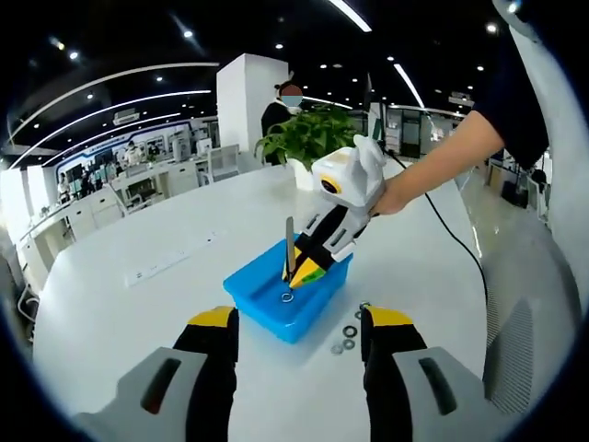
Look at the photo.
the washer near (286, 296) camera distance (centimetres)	28.1
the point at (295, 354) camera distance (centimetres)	19.2
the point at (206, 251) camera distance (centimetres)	39.7
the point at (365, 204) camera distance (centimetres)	20.7
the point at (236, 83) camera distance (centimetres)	259.7
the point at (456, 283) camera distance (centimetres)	25.3
